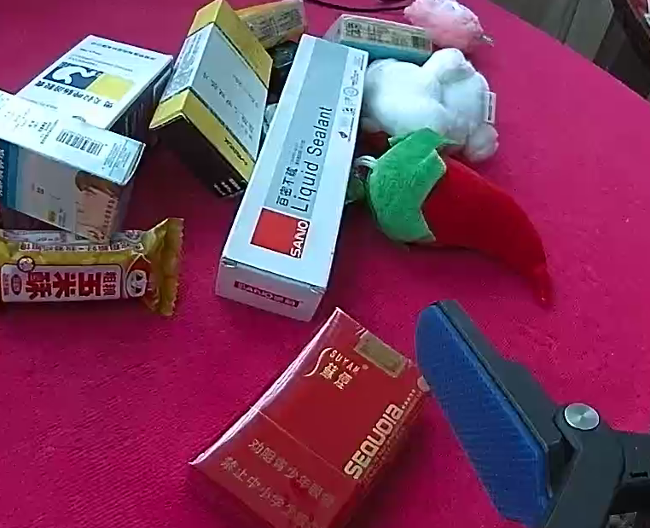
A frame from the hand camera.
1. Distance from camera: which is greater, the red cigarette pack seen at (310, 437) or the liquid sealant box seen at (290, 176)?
The liquid sealant box
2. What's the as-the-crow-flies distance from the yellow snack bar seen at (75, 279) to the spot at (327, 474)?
0.115 m
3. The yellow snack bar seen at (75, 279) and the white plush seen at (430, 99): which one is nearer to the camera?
The yellow snack bar
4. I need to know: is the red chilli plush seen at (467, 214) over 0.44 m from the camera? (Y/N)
N
